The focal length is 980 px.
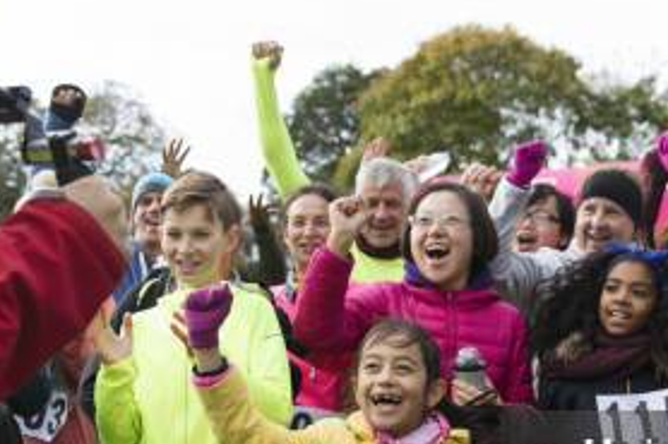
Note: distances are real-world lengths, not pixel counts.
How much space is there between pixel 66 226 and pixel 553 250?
3.93 metres

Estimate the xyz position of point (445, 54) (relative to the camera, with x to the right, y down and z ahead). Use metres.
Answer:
(3.50, -5.19, 31.18)

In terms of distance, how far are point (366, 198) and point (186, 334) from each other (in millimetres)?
1472

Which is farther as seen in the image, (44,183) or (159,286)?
(159,286)

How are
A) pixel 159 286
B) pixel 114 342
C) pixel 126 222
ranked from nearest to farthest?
pixel 126 222, pixel 114 342, pixel 159 286

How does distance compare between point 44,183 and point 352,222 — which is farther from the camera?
point 352,222

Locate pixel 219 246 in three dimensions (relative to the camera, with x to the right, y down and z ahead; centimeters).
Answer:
(-40, 9, 349)

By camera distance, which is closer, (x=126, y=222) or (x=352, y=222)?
(x=126, y=222)

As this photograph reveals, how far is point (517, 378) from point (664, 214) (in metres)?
1.85

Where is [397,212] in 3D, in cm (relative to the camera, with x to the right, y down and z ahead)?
(27, -4, 417)

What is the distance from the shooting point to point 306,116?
140 feet

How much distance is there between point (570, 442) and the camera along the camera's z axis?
3.27 metres

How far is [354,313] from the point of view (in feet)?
11.7

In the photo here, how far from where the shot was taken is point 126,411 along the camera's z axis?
10.2 ft

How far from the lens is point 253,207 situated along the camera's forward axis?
432 cm

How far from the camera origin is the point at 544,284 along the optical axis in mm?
3812

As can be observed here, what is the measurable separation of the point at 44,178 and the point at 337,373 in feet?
7.58

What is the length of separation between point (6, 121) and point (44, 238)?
0.40 meters

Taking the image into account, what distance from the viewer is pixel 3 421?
9.52 ft

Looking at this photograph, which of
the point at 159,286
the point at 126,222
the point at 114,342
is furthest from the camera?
the point at 159,286

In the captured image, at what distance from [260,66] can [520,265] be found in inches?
56.4

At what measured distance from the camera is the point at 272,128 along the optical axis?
14.8 feet

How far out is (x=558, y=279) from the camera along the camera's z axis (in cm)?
362
